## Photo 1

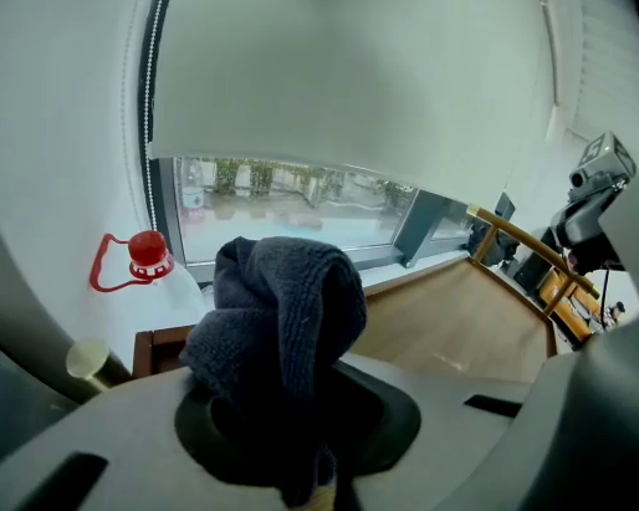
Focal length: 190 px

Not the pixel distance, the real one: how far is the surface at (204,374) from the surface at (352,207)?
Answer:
About 736 mm
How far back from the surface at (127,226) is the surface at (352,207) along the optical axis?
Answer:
About 575 mm
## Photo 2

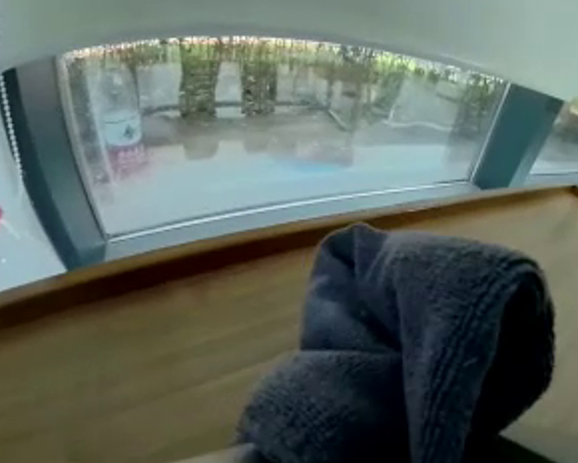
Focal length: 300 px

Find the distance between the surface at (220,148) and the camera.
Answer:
About 645 mm
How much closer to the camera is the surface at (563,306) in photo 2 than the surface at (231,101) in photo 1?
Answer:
36 mm
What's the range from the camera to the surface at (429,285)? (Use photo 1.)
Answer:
About 290 mm
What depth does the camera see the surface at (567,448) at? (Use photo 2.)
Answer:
About 41 mm
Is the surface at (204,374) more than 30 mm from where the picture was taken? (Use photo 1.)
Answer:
Yes
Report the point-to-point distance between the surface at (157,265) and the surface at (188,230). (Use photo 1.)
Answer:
About 535 mm
